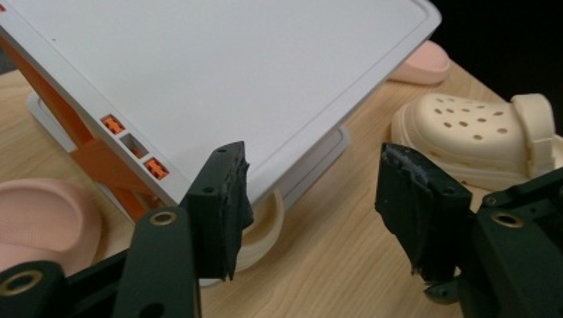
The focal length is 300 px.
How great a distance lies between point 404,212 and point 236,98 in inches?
3.64

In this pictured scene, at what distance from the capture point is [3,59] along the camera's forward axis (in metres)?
1.053

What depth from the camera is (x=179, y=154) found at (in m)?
0.123

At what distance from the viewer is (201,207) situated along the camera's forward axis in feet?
0.240

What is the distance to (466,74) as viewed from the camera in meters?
0.512

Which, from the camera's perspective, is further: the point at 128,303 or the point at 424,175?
the point at 424,175

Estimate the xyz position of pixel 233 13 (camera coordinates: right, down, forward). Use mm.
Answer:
(-28, -85, 176)

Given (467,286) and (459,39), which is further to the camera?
(459,39)

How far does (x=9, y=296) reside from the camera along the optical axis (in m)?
0.051

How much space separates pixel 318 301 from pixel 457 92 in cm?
40.1

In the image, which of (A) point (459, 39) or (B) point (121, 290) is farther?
(A) point (459, 39)

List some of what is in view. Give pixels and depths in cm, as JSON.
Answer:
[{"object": "lid", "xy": [218, 71], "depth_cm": 15.2}]

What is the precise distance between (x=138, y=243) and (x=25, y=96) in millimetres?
341

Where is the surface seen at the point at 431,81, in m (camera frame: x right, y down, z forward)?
(0.226, -0.117, 0.454)

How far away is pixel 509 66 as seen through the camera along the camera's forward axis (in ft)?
1.991

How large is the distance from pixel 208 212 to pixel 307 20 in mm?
158

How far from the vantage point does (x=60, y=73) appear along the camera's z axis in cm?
12.7

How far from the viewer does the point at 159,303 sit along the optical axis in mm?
49
